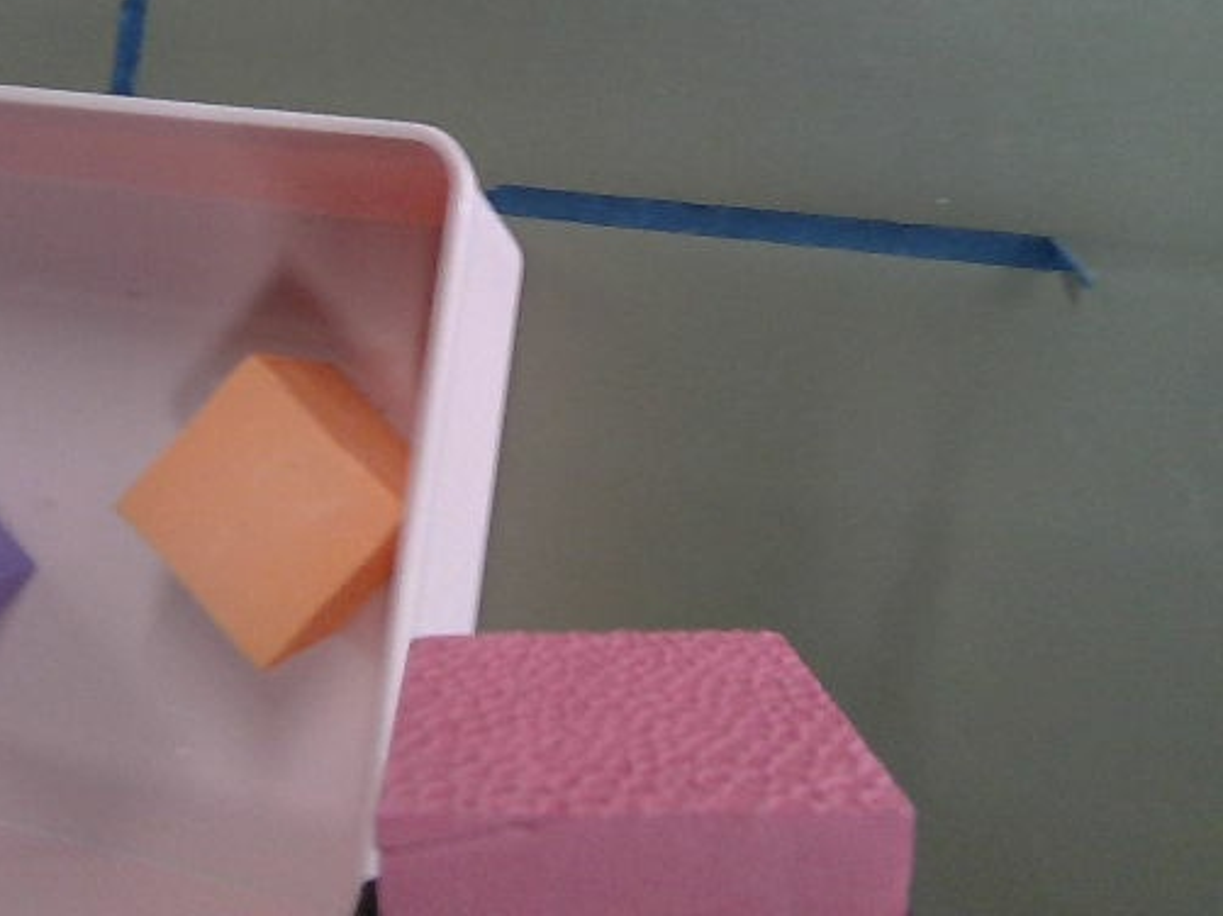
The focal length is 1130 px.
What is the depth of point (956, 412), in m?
0.331
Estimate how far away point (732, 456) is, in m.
0.343
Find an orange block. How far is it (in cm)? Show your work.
Location: (269, 507)
Edges: (191, 594), (374, 411)
Size in the image = sqrt((374 - 191)^2 + (594 - 411)^2) = 259 px
Real size: about 7.5 cm
Distance from the camera = focal length * real size / size in the image = 1130 * 7.5 / 259 = 32.7 cm
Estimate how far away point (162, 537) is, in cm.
31.1
